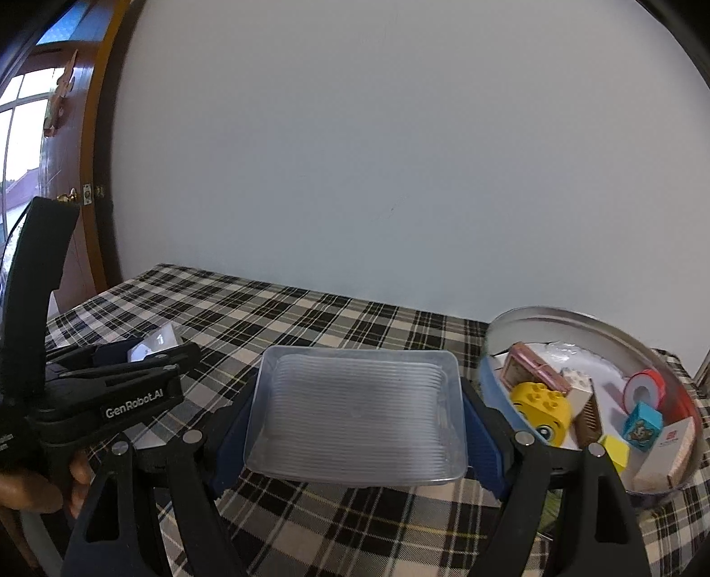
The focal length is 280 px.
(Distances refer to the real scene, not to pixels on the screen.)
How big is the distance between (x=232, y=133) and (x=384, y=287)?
14.72 inches

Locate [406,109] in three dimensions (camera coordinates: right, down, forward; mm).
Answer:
(68, -239, 310)

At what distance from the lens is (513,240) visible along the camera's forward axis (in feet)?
1.063

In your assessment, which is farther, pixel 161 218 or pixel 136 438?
pixel 161 218

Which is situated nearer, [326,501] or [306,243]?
[326,501]

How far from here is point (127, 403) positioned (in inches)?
3.16

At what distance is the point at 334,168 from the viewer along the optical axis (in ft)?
1.213

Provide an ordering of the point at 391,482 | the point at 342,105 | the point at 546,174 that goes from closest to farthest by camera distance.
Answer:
the point at 391,482
the point at 546,174
the point at 342,105

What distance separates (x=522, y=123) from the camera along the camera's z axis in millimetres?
263

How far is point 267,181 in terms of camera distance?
408 mm

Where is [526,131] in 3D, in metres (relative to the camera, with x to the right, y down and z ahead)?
(0.219, -0.207, 0.266)

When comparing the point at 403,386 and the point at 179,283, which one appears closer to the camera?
the point at 403,386

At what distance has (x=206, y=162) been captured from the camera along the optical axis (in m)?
0.431

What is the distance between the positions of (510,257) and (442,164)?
0.153 meters

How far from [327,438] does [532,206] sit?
36.2cm

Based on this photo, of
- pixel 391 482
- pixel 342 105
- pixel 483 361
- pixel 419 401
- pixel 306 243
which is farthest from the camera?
pixel 306 243

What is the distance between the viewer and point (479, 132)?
29.0 centimetres

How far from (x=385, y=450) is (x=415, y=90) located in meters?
0.390

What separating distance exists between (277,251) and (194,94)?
15.46 inches

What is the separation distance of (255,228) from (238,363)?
10.39 inches

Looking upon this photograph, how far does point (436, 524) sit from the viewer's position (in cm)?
11.8

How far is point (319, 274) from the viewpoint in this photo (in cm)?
43.2

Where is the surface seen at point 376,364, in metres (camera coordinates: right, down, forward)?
(0.008, 0.030, 0.106)
